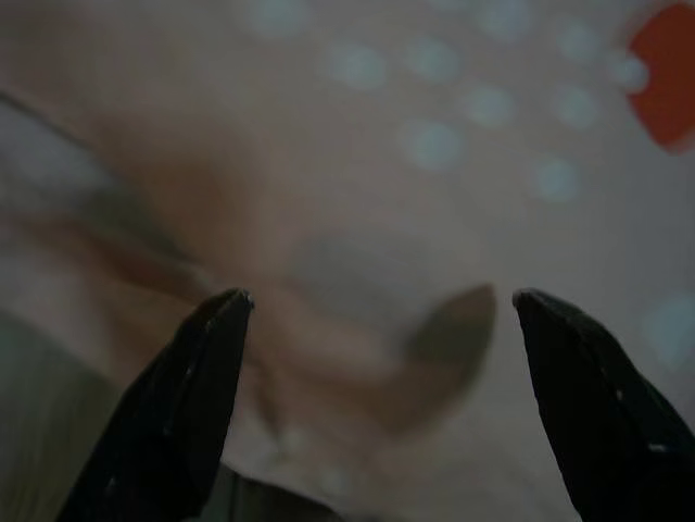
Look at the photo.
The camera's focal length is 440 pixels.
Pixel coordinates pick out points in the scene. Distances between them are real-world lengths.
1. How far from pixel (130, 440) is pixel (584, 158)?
about 13.8 centimetres
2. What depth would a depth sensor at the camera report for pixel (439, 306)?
about 12.4 centimetres
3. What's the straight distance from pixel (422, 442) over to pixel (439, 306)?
about 4.9 centimetres
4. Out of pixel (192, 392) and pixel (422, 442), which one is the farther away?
pixel (422, 442)
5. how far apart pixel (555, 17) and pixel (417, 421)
about 14.1 centimetres
